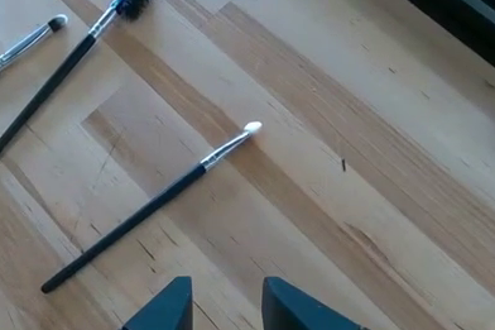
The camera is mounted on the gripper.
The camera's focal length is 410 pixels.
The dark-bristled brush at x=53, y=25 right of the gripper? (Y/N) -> N
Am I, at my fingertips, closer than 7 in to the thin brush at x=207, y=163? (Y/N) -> Y
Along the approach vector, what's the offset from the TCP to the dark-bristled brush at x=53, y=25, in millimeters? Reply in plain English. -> The fingertips would come level with the dark-bristled brush at x=53, y=25 after a forward move of 171 mm.
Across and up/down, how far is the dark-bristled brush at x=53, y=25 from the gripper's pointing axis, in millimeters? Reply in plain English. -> Aligning the claw with the dark-bristled brush at x=53, y=25 in the gripper frame takes 94 mm to the left and 80 mm up.
